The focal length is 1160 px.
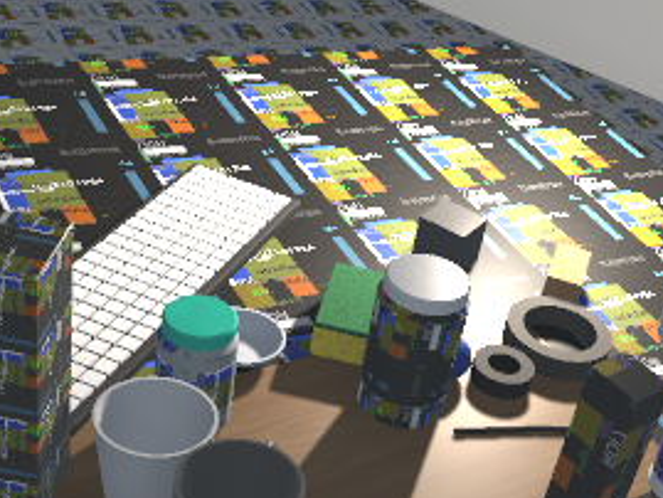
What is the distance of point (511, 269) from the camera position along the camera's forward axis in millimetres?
1249

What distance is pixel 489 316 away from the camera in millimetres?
1166

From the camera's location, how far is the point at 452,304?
0.93 metres

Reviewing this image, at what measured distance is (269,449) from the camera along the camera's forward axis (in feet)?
2.63

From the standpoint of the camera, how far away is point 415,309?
36.63 inches

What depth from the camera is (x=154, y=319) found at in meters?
1.05

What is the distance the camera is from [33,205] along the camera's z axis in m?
1.21

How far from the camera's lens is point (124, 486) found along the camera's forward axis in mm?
816

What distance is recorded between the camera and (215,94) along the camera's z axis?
1.49 meters
